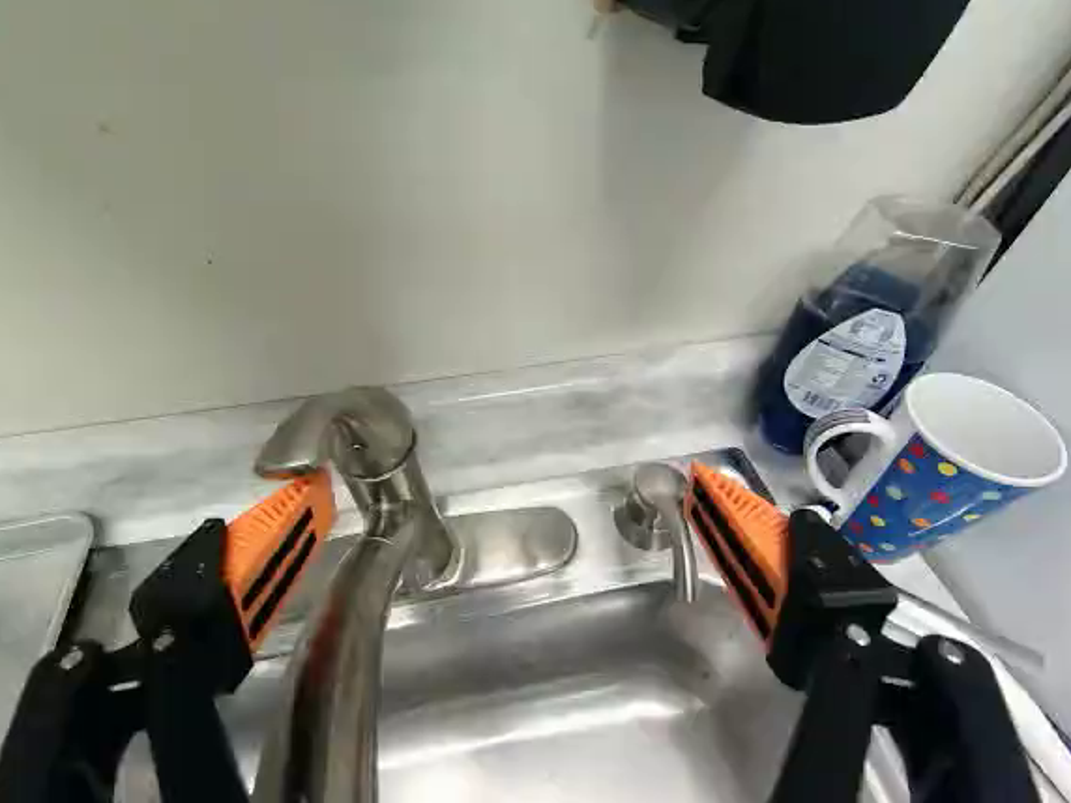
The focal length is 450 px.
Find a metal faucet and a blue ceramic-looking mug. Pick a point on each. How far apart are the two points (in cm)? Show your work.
Metal faucet: pixel (321, 757), depth ≈ 12.4 cm
Blue ceramic-looking mug: pixel (961, 448), depth ≈ 27.5 cm
Gap in the image plane ≈ 34.5 cm
Depth gap = 27.5 - 12.4 = 15.1 cm
Straight-line distance = √(gap in the image plane² + depth gap²) = √(34.5² + 15.1²) = 37.7 cm
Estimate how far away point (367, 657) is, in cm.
15.3
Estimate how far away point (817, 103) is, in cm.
16.4
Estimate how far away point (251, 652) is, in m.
0.124
